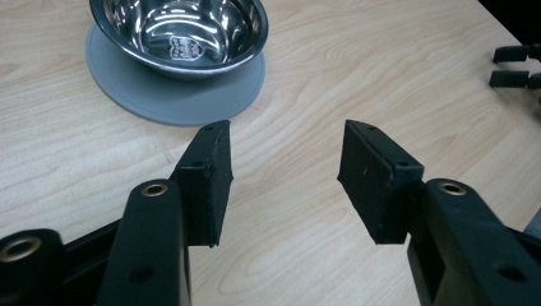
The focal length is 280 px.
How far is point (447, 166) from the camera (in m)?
0.312
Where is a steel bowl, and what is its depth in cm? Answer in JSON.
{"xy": [194, 37], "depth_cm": 27.0}
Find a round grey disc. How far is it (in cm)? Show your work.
Pixel: (170, 101)
Edges: (90, 67), (256, 95)
Size in the image = sqrt((256 - 90)^2 + (95 - 67)^2) = 168 px
True size ≈ 14.0 cm
Depth = focal length * true size / size in the image = 280 * 14.0 / 168 = 23.3 cm
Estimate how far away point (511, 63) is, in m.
0.463
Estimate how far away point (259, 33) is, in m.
0.234
